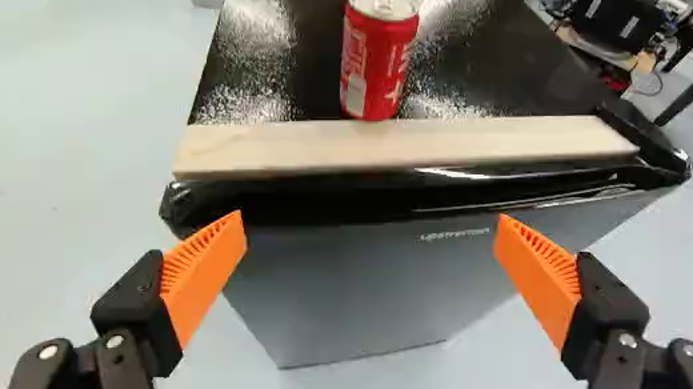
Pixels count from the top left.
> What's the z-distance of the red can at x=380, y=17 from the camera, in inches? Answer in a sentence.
The red can at x=380, y=17 has a depth from the camera of 9.0 in.
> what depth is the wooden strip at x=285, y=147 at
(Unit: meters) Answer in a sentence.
The z-distance from the camera to the wooden strip at x=285, y=147 is 0.273 m.
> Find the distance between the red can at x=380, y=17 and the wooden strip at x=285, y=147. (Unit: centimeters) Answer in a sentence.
The distance of the red can at x=380, y=17 from the wooden strip at x=285, y=147 is about 13.0 cm.
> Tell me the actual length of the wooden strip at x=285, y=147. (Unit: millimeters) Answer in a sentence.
The real-world length of the wooden strip at x=285, y=147 comes to approximately 422 mm.
